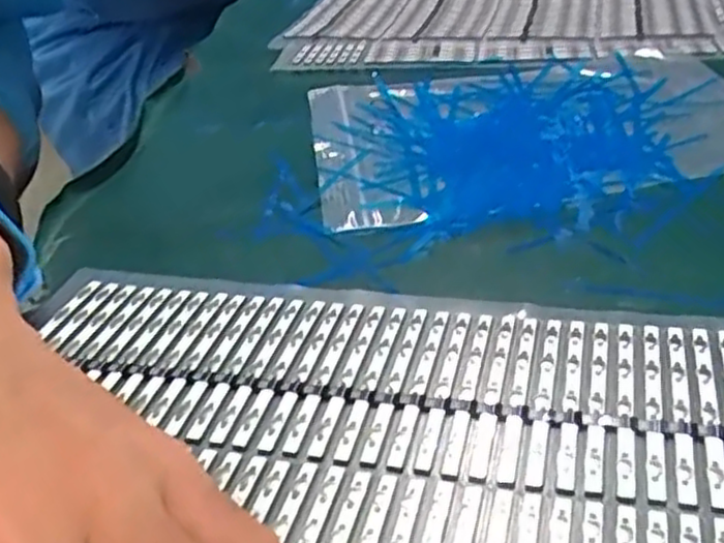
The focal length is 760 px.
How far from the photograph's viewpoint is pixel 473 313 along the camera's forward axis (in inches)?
8.87

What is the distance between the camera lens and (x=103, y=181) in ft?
1.061

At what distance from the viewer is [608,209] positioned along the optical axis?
272 mm

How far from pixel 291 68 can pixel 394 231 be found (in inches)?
7.76

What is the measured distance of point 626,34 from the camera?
41.4 cm

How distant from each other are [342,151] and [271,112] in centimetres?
7.7

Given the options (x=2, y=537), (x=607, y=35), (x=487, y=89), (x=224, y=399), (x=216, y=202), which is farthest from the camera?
(x=607, y=35)

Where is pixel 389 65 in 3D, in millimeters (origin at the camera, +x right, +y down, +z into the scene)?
(15, -111, 409)

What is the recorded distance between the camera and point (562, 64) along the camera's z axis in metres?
0.385

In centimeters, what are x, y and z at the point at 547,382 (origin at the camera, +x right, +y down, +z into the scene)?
(4.8, 2.9, 19.7)

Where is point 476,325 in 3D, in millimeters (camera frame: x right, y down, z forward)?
(33, 16, 221)

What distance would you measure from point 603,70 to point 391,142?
12.5cm

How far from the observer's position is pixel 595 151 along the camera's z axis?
1.019 ft

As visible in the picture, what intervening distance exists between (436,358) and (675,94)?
20.6 cm

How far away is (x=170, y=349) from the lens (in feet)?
0.742

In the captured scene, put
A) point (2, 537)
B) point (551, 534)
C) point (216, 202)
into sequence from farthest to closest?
point (216, 202) → point (551, 534) → point (2, 537)

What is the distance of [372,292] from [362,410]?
5.3 centimetres

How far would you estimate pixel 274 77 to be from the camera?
43.4 centimetres

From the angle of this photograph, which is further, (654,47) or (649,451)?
(654,47)

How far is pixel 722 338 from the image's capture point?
0.202 meters

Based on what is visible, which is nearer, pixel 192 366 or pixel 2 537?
pixel 2 537

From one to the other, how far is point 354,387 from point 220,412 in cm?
3.5

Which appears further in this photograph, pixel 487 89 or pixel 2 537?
pixel 487 89
